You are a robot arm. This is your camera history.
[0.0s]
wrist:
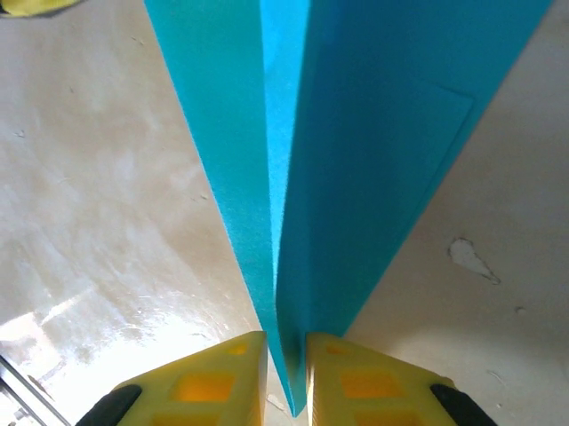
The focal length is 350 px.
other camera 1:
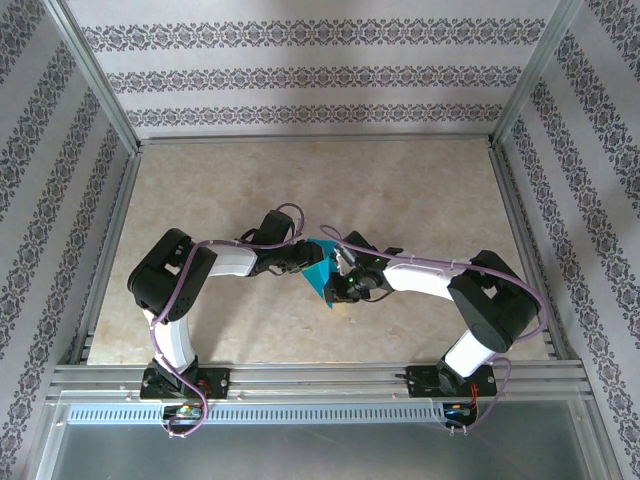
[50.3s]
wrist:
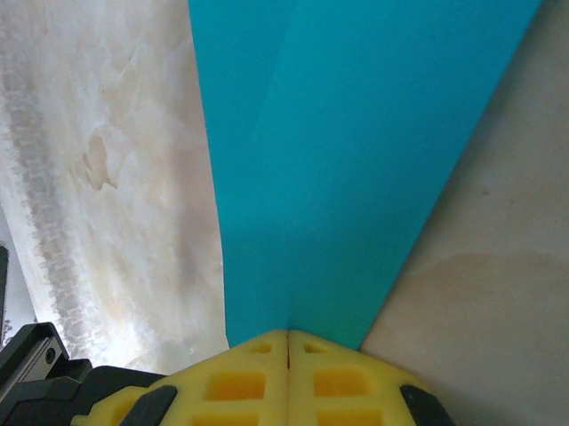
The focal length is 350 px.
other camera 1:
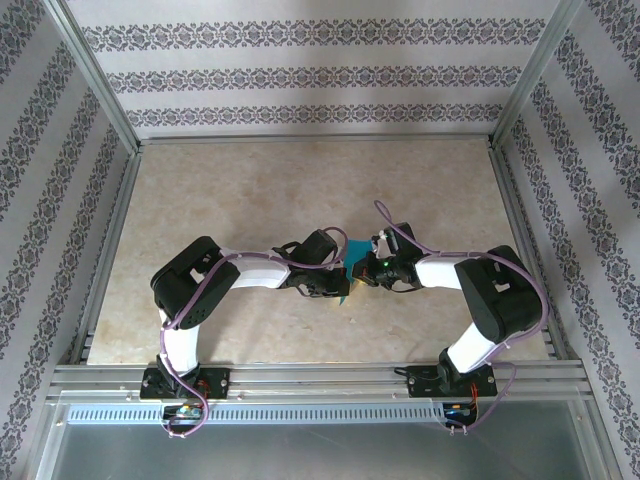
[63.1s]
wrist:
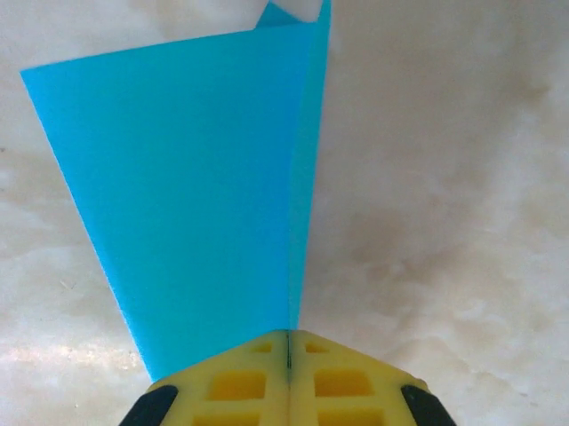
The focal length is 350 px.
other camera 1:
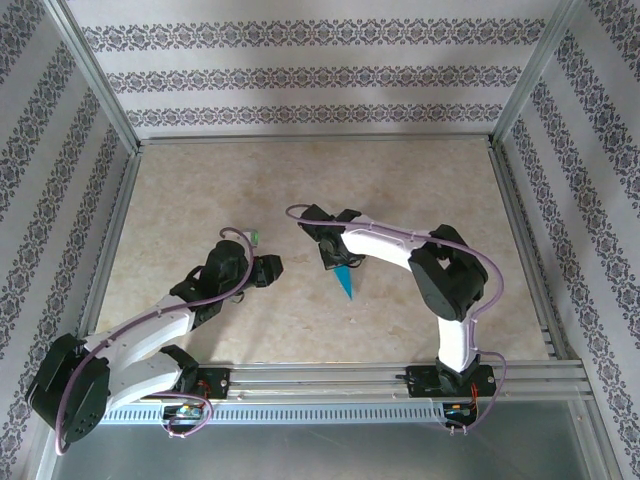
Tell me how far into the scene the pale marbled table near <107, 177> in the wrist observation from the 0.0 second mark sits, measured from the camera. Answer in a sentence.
The pale marbled table near <107, 177> in the wrist observation from the 0.0 second mark sits about 13.0 centimetres away.
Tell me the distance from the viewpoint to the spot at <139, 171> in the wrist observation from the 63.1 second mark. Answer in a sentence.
It's 10.3 centimetres away.
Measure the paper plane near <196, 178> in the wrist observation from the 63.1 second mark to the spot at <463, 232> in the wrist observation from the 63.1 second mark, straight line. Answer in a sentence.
It comes to 10.1 centimetres.
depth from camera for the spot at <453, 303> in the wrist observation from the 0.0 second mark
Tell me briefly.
Estimated at 7.8 centimetres.
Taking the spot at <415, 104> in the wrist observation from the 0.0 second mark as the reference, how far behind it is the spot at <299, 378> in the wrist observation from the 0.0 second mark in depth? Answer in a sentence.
The spot at <299, 378> in the wrist observation from the 0.0 second mark sits 3.2 centimetres further back.
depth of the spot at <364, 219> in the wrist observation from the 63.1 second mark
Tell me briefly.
12.4 centimetres from the camera.
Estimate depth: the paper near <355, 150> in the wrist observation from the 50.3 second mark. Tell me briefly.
About 6.6 centimetres from the camera.
